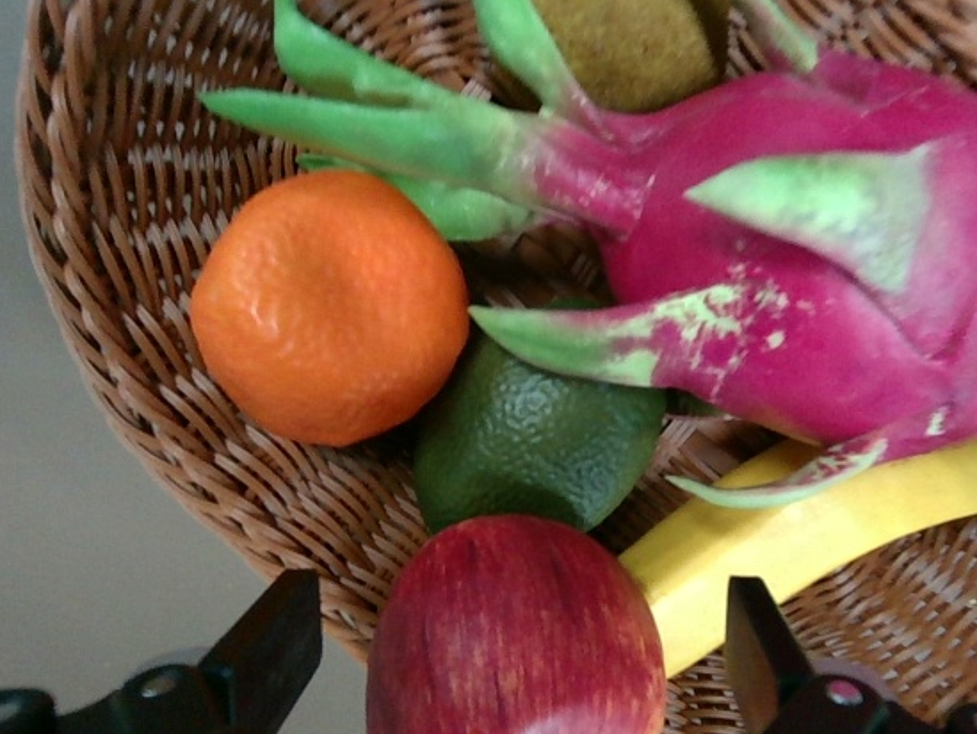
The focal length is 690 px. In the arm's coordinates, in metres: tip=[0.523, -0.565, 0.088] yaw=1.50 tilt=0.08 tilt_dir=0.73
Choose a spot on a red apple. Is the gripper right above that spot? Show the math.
Red apple: at (518, 651)
Going straight down, the gripper lands at: (524, 616)
Error right in the picture ~ 0.000 m
Error up in the picture ~ 0.004 m
Picture right, in the arm's axes = (cos(yaw), sin(yaw)) = (cos(1.50), sin(1.50)) = (0.071, 0.997)
Picture up, in the arm's axes = (-sin(yaw), cos(yaw)) = (-0.997, 0.071)
Move = error right * picture right + error up * picture up = 0.000 * (0.071, 0.997) + 0.004 * (-0.997, 0.071) = (-0.004, 0.000) m
Target = tip + move = (0.523, -0.565) + (-0.004, 0.000) = (0.519, -0.565) m
Length of the move = sqrt((-0.004)**2 + 0.000**2) = 0.004 m
Lined up (within 0.02 m)? 0.004 < 0.02, so yes
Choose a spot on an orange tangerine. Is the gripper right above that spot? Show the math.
Orange tangerine: at (331, 303)
Going straight down, the gripper lands at: (524, 616)
Error right in the picture ~ -0.041 m
Error up in the picture ~ 0.074 m
Picture right, in the arm's axes = (cos(yaw), sin(yaw)) = (cos(1.50), sin(1.50)) = (0.071, 0.997)
Picture up, in the arm's axes = (-sin(yaw), cos(yaw)) = (-0.997, 0.071)
Move = error right * picture right + error up * picture up = -0.041 * (0.071, 0.997) + 0.074 * (-0.997, 0.071) = (-0.077, -0.036) m
Target = tip + move = (0.523, -0.565) + (-0.077, -0.036) = (0.446, -0.601) m
Length of the move = sqrt((-0.077)**2 + (-0.036)**2) = 0.085 m
Lined up (within 0.02 m)? 0.085 >= 0.02, so no
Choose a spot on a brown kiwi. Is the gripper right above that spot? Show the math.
Brown kiwi: at (616, 9)
Going straight down, the gripper lands at: (524, 616)
Error right in the picture ~ 0.027 m
Error up in the picture ~ 0.146 m
Picture right, in the arm's axes = (cos(yaw), sin(yaw)) = (cos(1.50), sin(1.50)) = (0.071, 0.997)
Picture up, in the arm's axes = (-sin(yaw), cos(yaw)) = (-0.997, 0.071)
Move = error right * picture right + error up * picture up = 0.027 * (0.071, 0.997) + 0.146 * (-0.997, 0.071) = (-0.144, 0.037) m
Target = tip + move = (0.523, -0.565) + (-0.144, 0.037) = (0.379, -0.528) m
Length of the move = sqrt((-0.144)**2 + 0.037**2) = 0.149 m
Lined up (within 0.02 m)? 0.149 >= 0.02, so no
